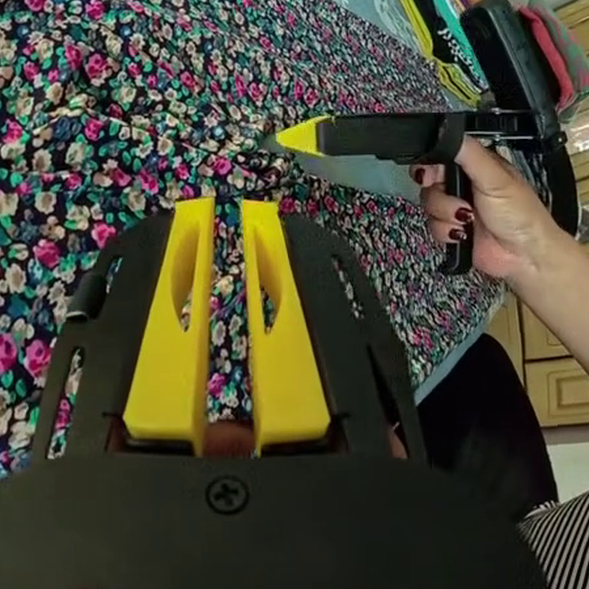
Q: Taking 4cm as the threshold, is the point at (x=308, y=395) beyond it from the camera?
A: Yep.
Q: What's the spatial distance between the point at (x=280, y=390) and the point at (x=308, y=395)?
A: 0.6cm.
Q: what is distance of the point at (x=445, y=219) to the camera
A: 23.7cm.
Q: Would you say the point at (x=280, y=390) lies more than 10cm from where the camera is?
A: Nope.
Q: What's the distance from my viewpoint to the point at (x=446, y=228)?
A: 24.2cm.
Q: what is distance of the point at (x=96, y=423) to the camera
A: 6.2cm.
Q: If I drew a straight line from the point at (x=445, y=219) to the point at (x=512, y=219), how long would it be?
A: 4.5cm.
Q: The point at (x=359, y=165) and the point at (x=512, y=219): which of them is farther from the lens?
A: The point at (x=359, y=165).
